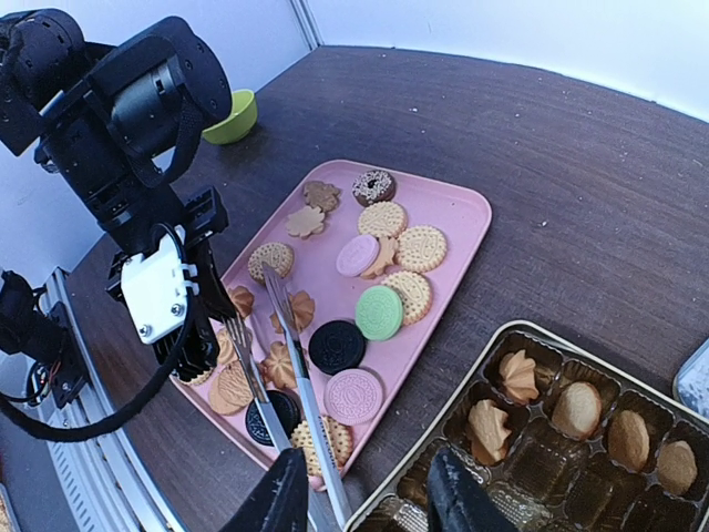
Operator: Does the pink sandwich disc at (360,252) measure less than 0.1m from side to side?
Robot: yes
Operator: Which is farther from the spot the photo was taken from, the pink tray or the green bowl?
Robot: the green bowl
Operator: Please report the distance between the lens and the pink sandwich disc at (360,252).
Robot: ~0.339m
